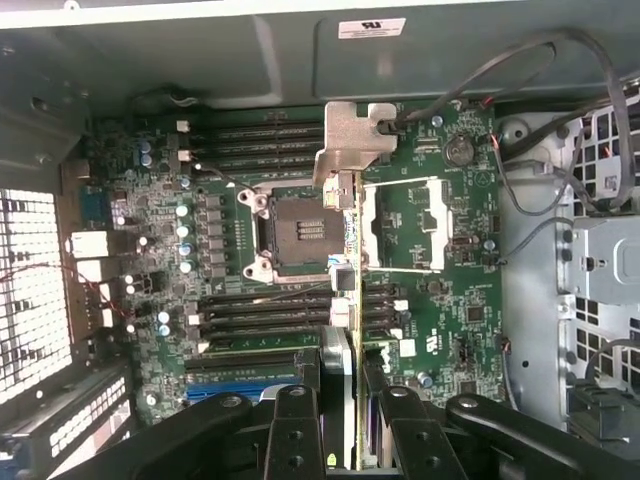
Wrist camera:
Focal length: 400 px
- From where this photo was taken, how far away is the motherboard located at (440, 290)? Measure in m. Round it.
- 0.30 m
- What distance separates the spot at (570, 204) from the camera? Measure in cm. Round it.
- 31 cm
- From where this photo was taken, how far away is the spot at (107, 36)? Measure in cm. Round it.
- 17 cm
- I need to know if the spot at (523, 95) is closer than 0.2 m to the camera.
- no
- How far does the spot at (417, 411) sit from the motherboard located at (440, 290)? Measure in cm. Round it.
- 21 cm
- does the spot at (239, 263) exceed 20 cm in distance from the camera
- yes
